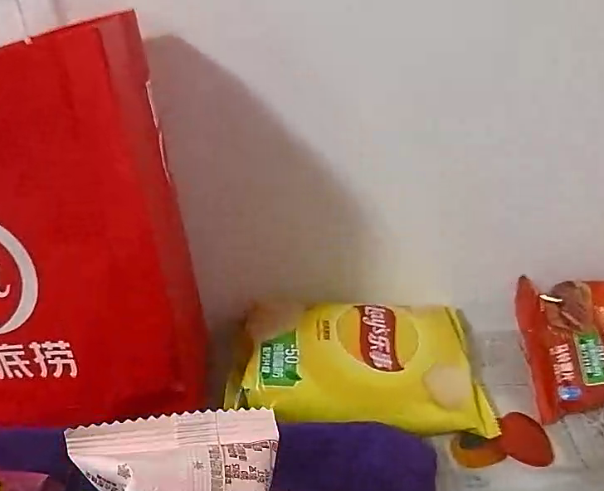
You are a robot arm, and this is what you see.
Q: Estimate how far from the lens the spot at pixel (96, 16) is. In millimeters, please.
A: 289
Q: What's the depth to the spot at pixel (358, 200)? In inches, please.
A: 14.8
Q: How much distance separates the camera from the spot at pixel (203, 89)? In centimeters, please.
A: 32.5
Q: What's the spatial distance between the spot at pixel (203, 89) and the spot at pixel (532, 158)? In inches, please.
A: 9.8
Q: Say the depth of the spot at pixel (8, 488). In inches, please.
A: 9.1
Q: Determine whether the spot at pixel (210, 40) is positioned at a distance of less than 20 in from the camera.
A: yes
